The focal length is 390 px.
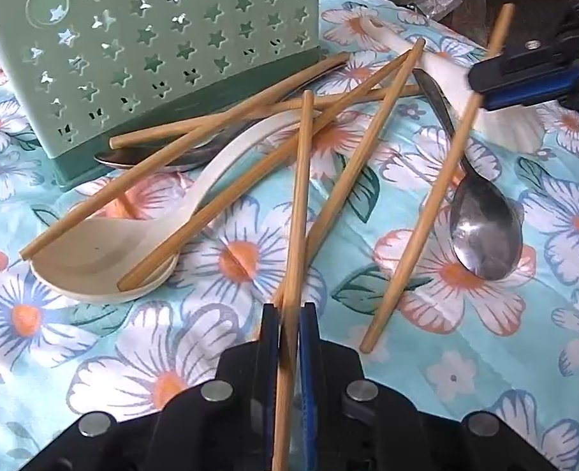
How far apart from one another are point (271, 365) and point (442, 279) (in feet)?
0.29

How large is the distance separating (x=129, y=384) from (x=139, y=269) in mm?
44

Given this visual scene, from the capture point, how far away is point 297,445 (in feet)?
0.36

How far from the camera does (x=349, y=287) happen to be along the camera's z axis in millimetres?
146

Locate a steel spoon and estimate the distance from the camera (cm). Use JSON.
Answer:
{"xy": [484, 223], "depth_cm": 16.0}

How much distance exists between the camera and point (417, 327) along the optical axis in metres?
0.13

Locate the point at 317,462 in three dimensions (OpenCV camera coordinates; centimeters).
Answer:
(0.5, 4.3, 6.6)

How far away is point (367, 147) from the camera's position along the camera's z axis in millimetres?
184

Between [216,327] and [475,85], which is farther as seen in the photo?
[475,85]

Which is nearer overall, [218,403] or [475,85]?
[218,403]

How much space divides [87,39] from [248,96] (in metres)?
0.10

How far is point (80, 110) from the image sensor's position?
0.555 feet

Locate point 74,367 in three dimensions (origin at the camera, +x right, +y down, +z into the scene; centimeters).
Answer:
(-7.8, 4.9, 12.2)

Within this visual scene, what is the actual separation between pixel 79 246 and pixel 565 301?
0.665ft

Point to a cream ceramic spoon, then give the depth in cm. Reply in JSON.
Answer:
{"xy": [108, 248], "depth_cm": 15.5}

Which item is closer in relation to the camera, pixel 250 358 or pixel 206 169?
pixel 250 358

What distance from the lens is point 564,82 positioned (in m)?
0.15

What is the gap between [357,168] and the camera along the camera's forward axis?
0.18 m

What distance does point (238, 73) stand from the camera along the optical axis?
21.1cm
